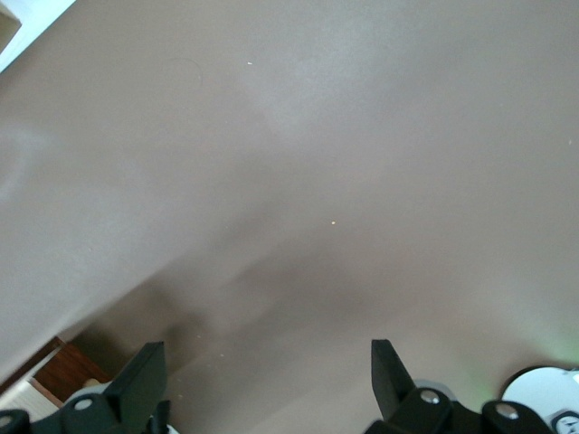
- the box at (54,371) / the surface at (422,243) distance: 57 cm.
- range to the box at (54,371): 45 cm.
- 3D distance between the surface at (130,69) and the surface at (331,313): 51 cm.
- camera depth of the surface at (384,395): 13 cm.
